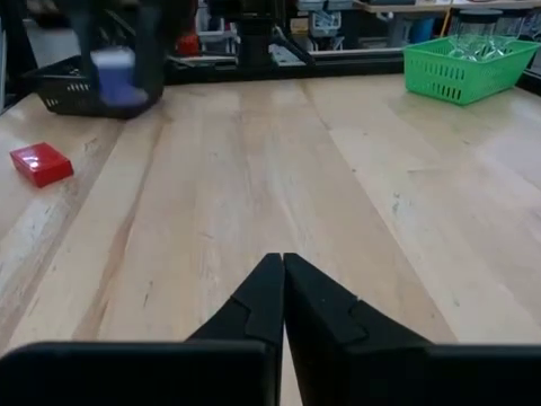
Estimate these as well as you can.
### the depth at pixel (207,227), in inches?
10.6 inches

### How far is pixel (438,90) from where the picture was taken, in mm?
494 millimeters

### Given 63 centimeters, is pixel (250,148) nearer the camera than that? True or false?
true

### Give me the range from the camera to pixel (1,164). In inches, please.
14.0 inches

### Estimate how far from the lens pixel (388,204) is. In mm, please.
296 millimeters

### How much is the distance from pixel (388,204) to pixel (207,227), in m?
0.142 meters

